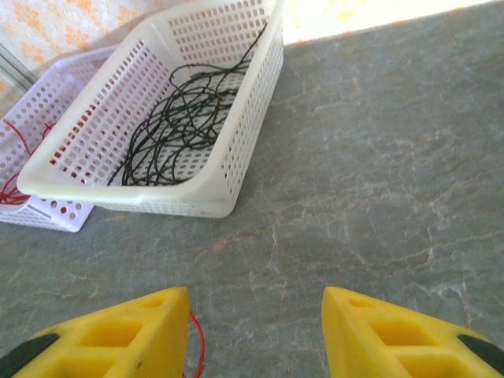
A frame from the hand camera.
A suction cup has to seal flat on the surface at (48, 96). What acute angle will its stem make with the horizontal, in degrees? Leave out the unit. 5
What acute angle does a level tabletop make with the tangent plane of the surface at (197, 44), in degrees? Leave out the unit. 75
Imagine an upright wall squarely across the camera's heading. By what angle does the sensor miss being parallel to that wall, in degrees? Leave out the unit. 49
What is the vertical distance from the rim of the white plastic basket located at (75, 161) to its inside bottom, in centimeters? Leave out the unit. 9.8
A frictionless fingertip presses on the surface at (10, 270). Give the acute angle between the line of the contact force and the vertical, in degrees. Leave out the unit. 0
